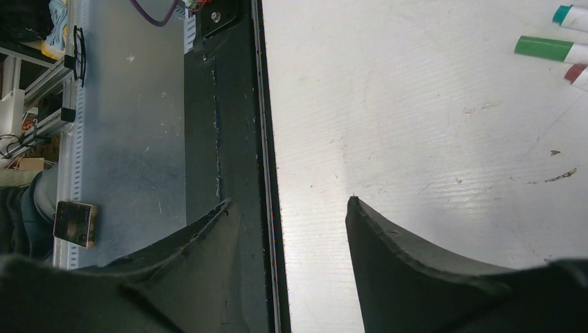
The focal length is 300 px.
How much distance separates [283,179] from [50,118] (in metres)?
0.66

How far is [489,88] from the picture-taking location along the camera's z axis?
228mm

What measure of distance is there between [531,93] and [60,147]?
84.5cm

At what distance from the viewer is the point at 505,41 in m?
0.23

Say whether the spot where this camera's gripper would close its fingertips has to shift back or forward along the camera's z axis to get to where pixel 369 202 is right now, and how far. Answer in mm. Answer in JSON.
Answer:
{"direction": "forward", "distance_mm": 121}

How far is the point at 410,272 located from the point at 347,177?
21.8 centimetres

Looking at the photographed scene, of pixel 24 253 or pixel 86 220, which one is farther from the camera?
pixel 24 253

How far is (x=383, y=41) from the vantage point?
0.28m

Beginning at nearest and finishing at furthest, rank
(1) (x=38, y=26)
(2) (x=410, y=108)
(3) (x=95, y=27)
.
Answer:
(2) (x=410, y=108) → (3) (x=95, y=27) → (1) (x=38, y=26)

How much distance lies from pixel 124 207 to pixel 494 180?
0.52 m

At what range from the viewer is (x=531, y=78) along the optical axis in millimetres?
214

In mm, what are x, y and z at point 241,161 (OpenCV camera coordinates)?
(-64, -9, 361)

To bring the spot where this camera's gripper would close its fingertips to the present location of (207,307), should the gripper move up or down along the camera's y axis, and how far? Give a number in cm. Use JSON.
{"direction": "down", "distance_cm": 2.6}

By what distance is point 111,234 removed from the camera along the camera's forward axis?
517mm

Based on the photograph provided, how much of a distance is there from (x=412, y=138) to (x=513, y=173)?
3.01 inches

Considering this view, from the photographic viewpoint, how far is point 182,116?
1.429 ft

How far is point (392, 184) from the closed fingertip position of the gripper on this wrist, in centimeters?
14.1

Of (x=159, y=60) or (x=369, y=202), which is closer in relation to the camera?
(x=369, y=202)

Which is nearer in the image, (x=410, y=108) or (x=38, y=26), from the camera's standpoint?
(x=410, y=108)

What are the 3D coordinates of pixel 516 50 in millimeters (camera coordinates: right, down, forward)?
(163, -87, 218)

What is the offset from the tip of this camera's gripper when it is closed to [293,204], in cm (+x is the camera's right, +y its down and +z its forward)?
(0.0, 1.9, 16.5)

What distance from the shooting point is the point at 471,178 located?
228 mm

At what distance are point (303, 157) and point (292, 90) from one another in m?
0.08

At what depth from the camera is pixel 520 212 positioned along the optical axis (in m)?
0.21

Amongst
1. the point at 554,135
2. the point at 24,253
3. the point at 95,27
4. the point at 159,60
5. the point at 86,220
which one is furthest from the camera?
the point at 24,253

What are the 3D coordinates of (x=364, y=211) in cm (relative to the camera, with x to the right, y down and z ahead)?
(2.8, 1.7, 12.2)

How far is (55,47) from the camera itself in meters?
2.06
